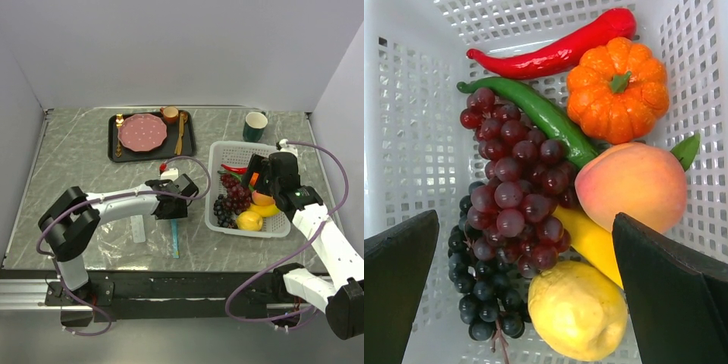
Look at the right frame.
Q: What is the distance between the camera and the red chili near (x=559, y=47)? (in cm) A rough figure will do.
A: Maybe 26 cm.
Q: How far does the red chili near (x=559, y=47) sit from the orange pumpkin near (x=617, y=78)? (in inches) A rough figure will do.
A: I'd say 3 in.
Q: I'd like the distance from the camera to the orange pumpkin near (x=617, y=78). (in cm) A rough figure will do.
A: 22 cm or so.
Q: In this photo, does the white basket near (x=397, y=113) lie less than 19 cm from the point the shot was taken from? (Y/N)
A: N
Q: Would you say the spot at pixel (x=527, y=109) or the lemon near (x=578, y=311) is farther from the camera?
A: I'd go with the spot at pixel (x=527, y=109).
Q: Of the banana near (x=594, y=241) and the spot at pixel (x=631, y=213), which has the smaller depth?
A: It looks like the spot at pixel (x=631, y=213) is nearer.
